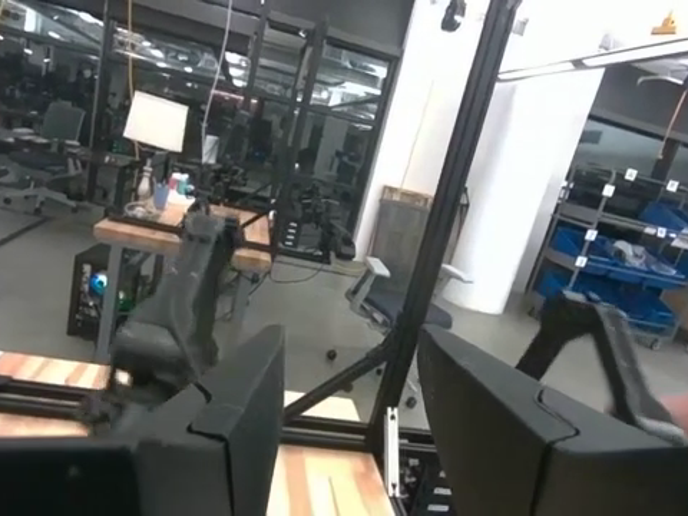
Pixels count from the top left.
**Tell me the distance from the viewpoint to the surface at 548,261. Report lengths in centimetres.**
490.0 cm.

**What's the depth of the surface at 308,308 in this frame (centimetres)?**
360.2 cm.

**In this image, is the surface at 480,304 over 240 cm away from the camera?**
Yes.

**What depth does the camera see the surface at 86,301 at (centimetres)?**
248.7 cm.

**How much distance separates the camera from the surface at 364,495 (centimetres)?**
78.4 cm.

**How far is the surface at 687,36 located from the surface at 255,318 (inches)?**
115.6 in.

